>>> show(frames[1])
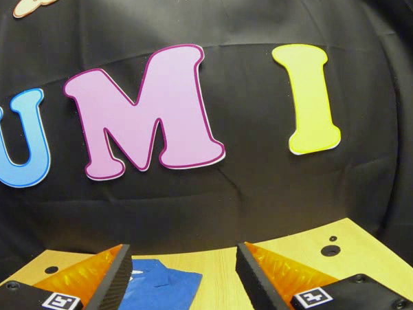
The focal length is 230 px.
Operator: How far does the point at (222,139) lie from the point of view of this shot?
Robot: 50.1 centimeters
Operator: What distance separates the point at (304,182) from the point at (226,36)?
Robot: 45.7 centimeters
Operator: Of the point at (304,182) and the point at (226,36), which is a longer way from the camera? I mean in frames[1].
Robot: The point at (304,182)
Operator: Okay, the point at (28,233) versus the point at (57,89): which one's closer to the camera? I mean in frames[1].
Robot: The point at (57,89)
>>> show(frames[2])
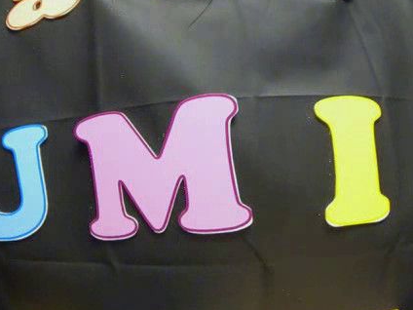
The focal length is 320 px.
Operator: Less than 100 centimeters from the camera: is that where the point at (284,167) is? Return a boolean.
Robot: True
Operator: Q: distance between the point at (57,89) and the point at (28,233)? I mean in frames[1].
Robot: 64.2 centimeters
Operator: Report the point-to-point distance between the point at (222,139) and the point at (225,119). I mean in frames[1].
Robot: 5.2 centimeters
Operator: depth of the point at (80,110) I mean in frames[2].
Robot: 67.5 centimeters
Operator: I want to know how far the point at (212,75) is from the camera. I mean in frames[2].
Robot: 65.3 centimeters
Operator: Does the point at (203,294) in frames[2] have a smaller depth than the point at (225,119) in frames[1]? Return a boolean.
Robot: False
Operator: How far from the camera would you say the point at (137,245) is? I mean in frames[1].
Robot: 60.7 centimeters
